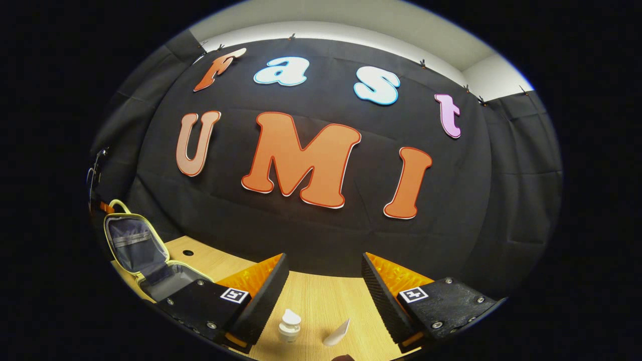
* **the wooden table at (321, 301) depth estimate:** 17.2 inches.
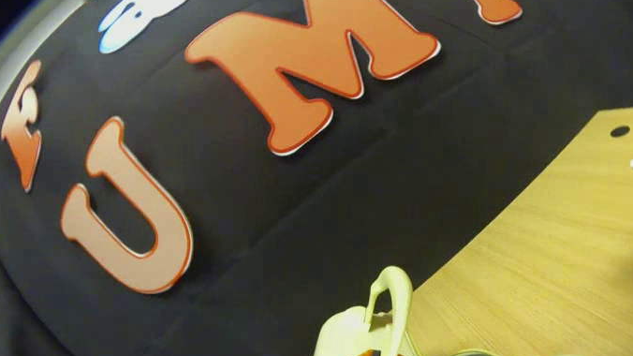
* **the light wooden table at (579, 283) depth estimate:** 10.6 inches.
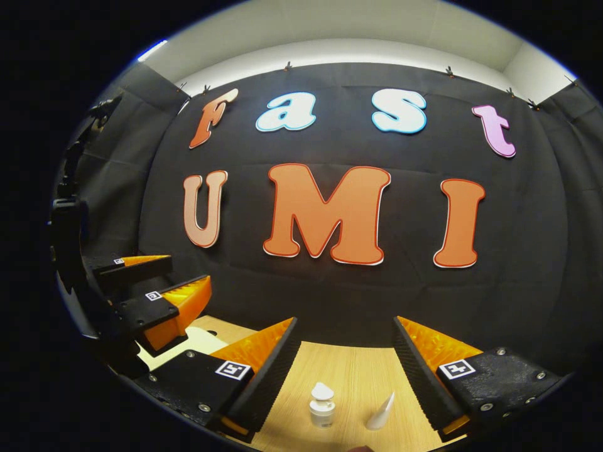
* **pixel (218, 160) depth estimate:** 26.6 inches.
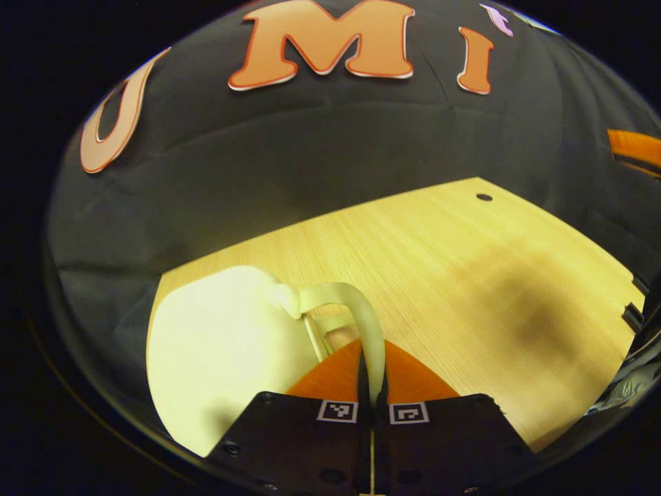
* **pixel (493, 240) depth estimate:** 14.0 inches.
